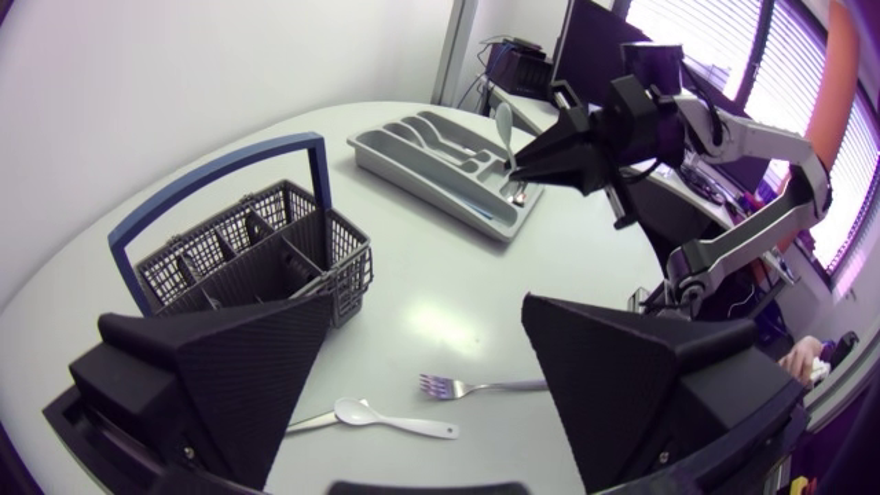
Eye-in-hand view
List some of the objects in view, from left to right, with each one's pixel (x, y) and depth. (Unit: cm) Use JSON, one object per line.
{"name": "gray cutlery basket", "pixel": [282, 241], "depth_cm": 29.2}
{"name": "white knife", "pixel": [329, 418], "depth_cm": 26.1}
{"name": "white plastic spoon", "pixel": [352, 411], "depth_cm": 26.6}
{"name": "gray cutlery tray", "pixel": [440, 161], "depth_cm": 58.4}
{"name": "silver fork", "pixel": [443, 388], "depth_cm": 31.2}
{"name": "black computer monitor", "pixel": [587, 57], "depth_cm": 103.1}

